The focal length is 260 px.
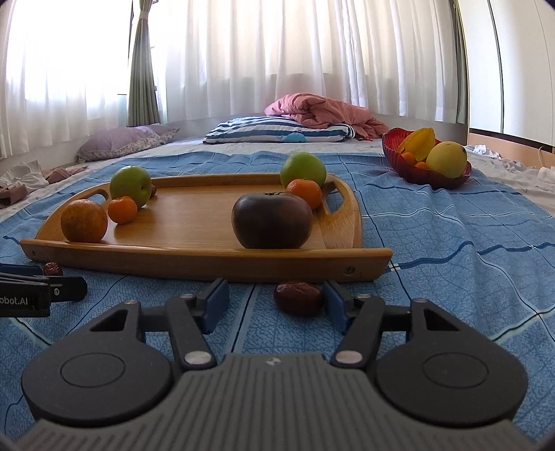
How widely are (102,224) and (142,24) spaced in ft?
6.17

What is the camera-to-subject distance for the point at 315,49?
4.582 ft

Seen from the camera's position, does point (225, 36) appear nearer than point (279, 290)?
No

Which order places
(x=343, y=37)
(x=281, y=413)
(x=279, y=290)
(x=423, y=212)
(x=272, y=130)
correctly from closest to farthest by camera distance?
(x=281, y=413) → (x=279, y=290) → (x=423, y=212) → (x=272, y=130) → (x=343, y=37)

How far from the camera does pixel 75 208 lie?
195 mm

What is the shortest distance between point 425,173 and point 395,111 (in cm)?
133.6

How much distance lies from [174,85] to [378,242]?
185.3 centimetres

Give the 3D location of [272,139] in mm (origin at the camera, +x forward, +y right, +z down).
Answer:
(1123, -10, -362)

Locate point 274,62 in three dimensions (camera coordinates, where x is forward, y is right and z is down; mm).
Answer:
(1467, 0, -1034)

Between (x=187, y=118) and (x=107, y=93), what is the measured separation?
24.26 inches

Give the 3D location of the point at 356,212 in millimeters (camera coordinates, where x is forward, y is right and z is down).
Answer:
(215, 70, -7)

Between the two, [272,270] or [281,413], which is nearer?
[281,413]

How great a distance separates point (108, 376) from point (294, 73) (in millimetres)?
1771

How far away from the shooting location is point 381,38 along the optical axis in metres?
1.31

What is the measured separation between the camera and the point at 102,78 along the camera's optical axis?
1185 millimetres

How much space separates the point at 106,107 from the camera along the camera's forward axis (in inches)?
49.93

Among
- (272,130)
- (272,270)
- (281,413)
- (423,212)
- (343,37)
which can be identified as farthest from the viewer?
(343,37)

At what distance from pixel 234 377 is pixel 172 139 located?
6.203ft

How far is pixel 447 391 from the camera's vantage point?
37 mm

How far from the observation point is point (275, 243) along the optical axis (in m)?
0.18

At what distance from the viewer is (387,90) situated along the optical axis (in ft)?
4.73

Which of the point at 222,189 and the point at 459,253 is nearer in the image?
the point at 459,253

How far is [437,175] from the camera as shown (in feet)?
1.35
